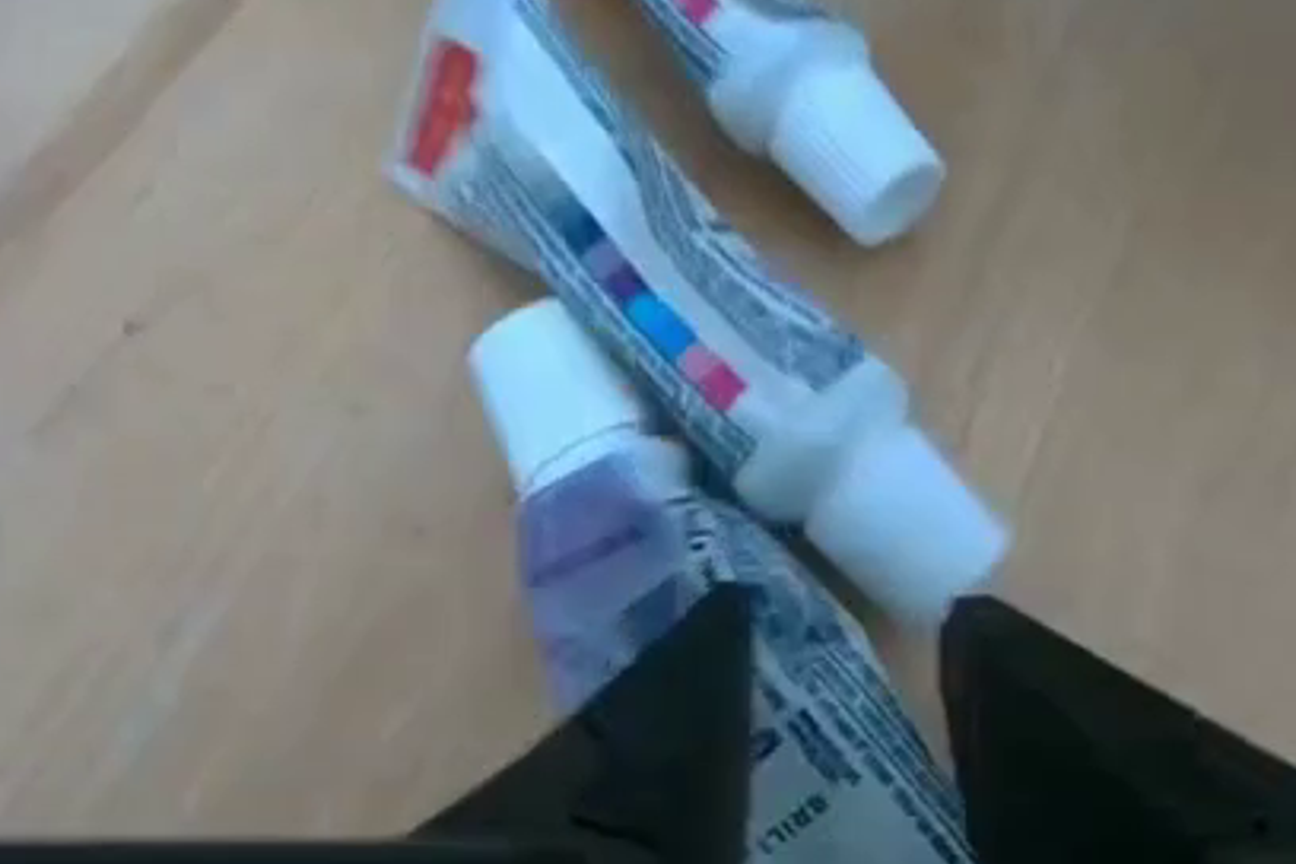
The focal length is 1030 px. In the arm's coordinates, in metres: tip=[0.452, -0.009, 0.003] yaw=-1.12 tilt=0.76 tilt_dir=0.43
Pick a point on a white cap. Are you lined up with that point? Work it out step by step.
White cap: at (554, 366)
Going straight down, the gripper lands at: (839, 631)
Gap right in the picture ≈ -0.030 m
Gap up in the picture ≈ 0.021 m
Picture right, in the arm's axes = (cos(yaw), sin(yaw)) = (cos(-1.12), sin(-1.12)) = (0.436, -0.900)
Picture up, in the arm's axes = (-sin(yaw), cos(yaw)) = (0.900, 0.436)
Move = gap right * picture right + gap up * picture up = -0.030 * (0.436, -0.900) + 0.021 * (0.900, 0.436) = (0.006, 0.036) m
Goal = tip + move = (0.452, -0.009) + (0.006, 0.036) = (0.458, 0.027) m
Distance to move = sqrt(0.006^2 + 0.036^2) = 0.036 m
Lined up (within 0.02 m)? 0.036 >= 0.02, so no
